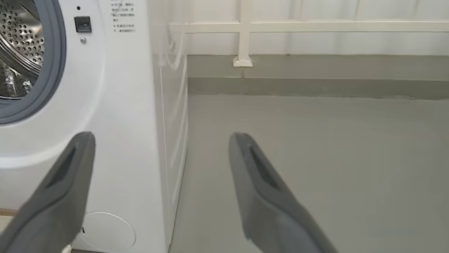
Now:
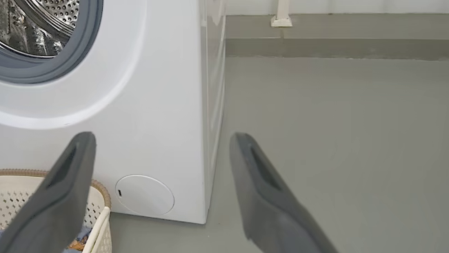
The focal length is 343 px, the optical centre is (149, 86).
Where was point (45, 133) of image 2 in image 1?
[12, 171]
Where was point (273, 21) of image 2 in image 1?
[235, 61]
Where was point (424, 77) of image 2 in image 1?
[372, 114]
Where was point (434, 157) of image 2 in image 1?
[379, 190]
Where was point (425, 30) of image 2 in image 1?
[372, 71]
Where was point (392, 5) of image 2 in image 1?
[342, 47]
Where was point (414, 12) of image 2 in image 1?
[362, 53]
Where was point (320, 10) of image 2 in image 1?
[278, 50]
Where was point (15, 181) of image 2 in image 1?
out of view
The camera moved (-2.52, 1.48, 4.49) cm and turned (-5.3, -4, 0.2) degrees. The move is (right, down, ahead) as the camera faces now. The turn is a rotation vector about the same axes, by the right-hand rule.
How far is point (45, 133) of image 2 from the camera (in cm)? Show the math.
Match in image 1: (12, 171)
Lens distortion: small
Without the rotation = (12, 171) rotated by (5.3, 4, -0.2) degrees = (41, 137)
Shift in x = 41 - 45 = -4 px, too small to triangulate
Estimated depth ≈ 58.1 cm
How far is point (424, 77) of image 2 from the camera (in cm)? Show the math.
Match in image 1: (372, 114)
Lens distortion: too large to triangulate
Estimated depth ≈ 96.5 cm
